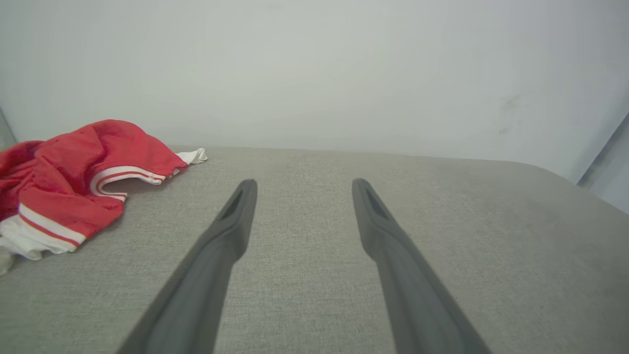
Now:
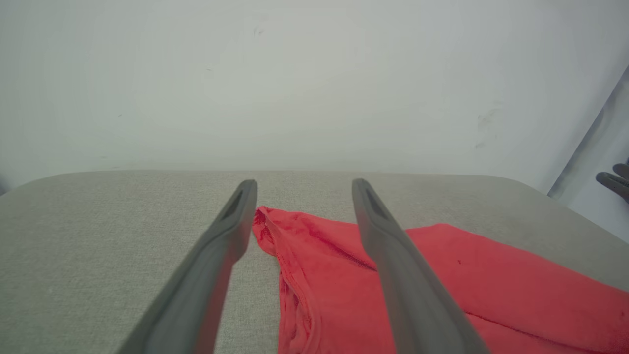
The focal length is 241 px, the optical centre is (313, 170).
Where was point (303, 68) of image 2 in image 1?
[318, 45]
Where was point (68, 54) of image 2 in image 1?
[87, 32]
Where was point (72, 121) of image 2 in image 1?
[92, 99]
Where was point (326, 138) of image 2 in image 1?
[339, 119]
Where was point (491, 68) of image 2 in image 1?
[519, 46]
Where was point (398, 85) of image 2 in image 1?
[417, 64]
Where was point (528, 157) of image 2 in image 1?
[556, 144]
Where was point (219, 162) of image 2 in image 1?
[233, 142]
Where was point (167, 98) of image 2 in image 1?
[181, 76]
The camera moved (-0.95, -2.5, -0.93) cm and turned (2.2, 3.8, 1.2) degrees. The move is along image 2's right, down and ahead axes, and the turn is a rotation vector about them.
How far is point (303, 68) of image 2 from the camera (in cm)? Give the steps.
Same point in image 1: (318, 45)
Lens distortion: small
Corrected for the turn = (318, 45) rotated by (-2.2, -3.8, -1.2) degrees = (300, 56)
Shift in y = 56 - 68 = -12 px
Pixels from centre = 56 - 170 = -114 px
Depth = (focal length * move down - pixels from centre * move ahead) / shift = (241 * (-2.5) - (-114) * (-0.93)) / (-12) = (-602.5 - 106.02) / (-12) = -708.52 / (-12) = 59.0 cm
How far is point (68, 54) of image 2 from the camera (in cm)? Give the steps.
Same point in image 1: (87, 32)
Lens distortion: too large to triangulate
Depth by eye ≈ 47.1 cm
